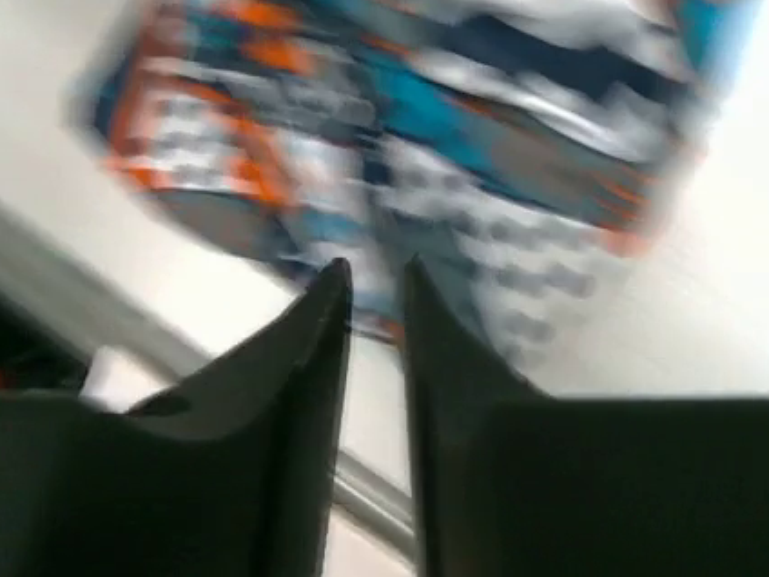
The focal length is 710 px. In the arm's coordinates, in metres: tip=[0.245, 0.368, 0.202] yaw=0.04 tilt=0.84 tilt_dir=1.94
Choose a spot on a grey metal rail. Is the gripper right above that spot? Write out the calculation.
Grey metal rail: at (8, 242)
Where the gripper would land: (527, 196)
Gap right in the image ≈ -0.313 m
Gap up in the image ≈ -0.042 m
Image right, in the arm's axes = (cos(yaw), sin(yaw)) = (cos(0.04), sin(0.04)) = (0.999, 0.040)
Image up, in the arm's axes = (-sin(yaw), cos(yaw)) = (-0.040, 0.999)
Move = gap right * image right + gap up * image up = -0.313 * (0.999, 0.040) + (-0.042) * (-0.040, 0.999) = (-0.311, -0.054) m
Target = tip + move = (0.245, 0.368) + (-0.311, -0.054) = (-0.066, 0.314) m
Distance to move = sqrt((-0.311)^2 + (-0.054)^2) = 0.316 m
Lined up (within 0.02 m)? 0.316 >= 0.02, so no
